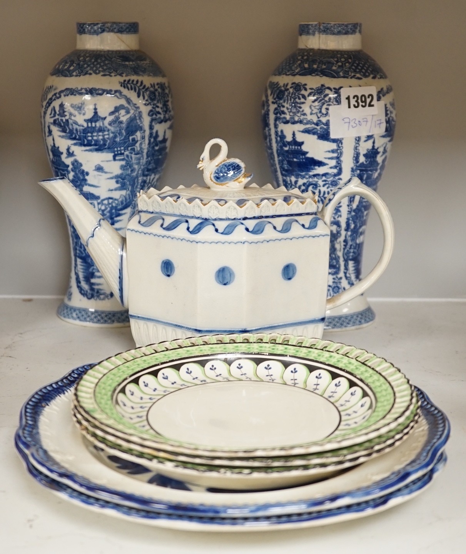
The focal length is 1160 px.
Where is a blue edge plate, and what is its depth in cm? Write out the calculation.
Pixel: (221, 513)
Endpoints: (21, 457), (427, 483)
Size in pixels = √((427 - 21)² + (483 - 457)²) = 407 px
Real size ≈ 21.3 cm
Depth = focal length × real size / size in pixels = 1160 × 21.3 / 407 = 60.7 cm
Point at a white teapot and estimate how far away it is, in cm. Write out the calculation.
Pixel: (222, 255)
Endpoints: (86, 246), (389, 257)
Size in pixels = √((389 - 86)² + (257 - 246)²) = 303 px
Real size ≈ 21.6 cm
Depth = focal length × real size / size in pixels = 1160 × 21.6 / 303 = 82.7 cm
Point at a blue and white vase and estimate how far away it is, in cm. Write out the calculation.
Pixel: (322, 151)
Endpoints: (316, 22), (349, 326)
Size in pixels = √((349 - 316)² + (326 - 22)²) = 306 px
Real size ≈ 25.4 cm
Depth = focal length × real size / size in pixels = 1160 × 25.4 / 306 = 96.3 cm
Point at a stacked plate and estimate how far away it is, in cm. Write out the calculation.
Pixel: (236, 434)
Endpoints: (16, 437), (445, 434)
Size in pixels = √((445 - 16)² + (437 - 434)²) = 429 px
Real size ≈ 23.9 cm
Depth = focal length × real size / size in pixels = 1160 × 23.9 / 429 = 64.6 cm
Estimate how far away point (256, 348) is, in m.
0.739
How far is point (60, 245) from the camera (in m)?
1.116
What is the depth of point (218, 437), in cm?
65.7
